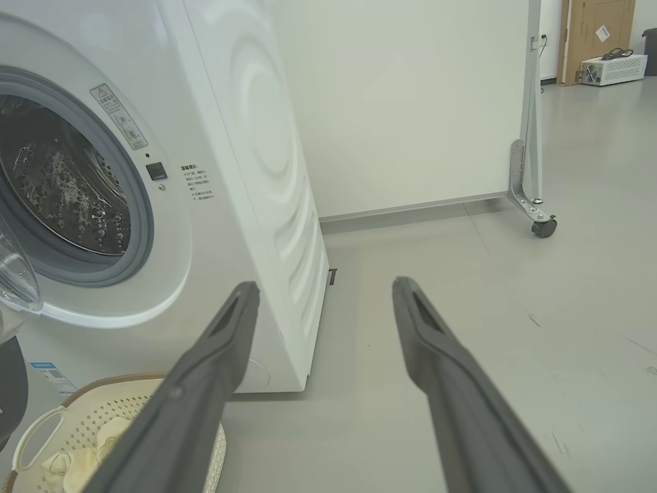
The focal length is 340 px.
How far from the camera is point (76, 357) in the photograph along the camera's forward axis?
2.085ft

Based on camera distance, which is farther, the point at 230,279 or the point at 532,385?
the point at 532,385

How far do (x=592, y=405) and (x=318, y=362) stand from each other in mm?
468

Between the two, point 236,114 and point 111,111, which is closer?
point 111,111

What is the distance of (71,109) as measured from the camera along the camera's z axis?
0.394m

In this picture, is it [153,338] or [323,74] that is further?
[323,74]

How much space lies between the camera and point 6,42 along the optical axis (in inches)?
14.07

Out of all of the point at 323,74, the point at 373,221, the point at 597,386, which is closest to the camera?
the point at 597,386

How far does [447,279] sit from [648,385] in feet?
1.364

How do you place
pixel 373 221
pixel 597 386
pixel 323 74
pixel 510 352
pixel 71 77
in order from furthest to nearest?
pixel 373 221 → pixel 323 74 → pixel 510 352 → pixel 597 386 → pixel 71 77

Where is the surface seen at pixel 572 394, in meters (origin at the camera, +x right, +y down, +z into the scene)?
(0.392, 0.239, 0.540)

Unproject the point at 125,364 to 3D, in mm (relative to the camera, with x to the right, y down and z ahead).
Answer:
(-380, 221, 630)

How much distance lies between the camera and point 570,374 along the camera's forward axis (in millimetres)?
571

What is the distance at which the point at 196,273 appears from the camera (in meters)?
0.489

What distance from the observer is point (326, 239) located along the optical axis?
1.155 meters

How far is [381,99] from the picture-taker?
92.5cm

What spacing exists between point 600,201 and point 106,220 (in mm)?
1269

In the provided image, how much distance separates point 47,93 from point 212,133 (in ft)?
0.671

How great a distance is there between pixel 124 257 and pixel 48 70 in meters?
0.257

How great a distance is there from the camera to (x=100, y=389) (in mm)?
583

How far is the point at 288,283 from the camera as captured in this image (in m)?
0.589

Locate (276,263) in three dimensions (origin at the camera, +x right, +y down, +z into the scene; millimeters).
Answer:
(-82, 28, 544)

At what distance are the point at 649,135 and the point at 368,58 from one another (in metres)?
1.319
